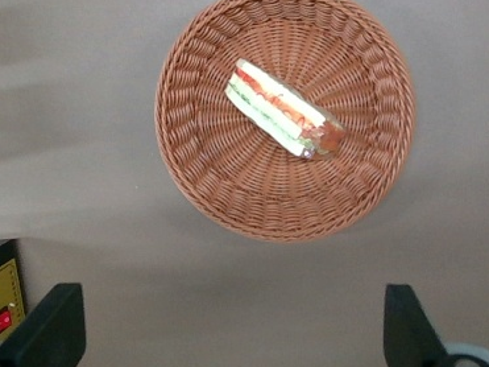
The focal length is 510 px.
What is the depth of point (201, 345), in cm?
67.1
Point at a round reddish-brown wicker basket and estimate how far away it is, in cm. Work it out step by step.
Location: (303, 32)
Opposite edges: (156, 111), (414, 111)
Apparent span = 414 - 156 = 258 px
True span: about 29.0 cm
Distance from the camera = focal length * true span / apparent span = 510 * 29.0 / 258 = 57.3 cm
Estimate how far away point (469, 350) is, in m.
0.652
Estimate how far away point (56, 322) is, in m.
0.129
